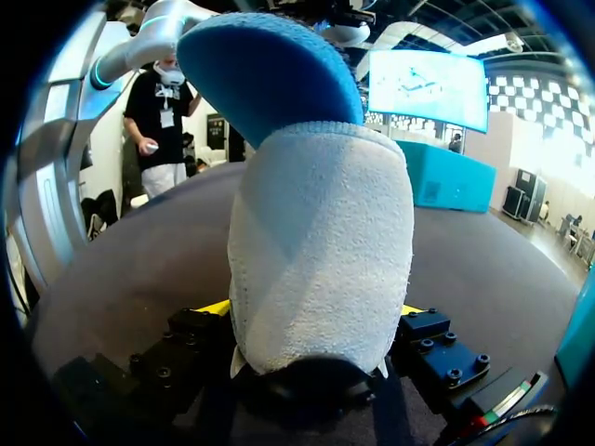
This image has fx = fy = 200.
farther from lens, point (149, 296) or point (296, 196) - point (149, 296)
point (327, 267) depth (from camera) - 0.053m
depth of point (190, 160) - 2.628m
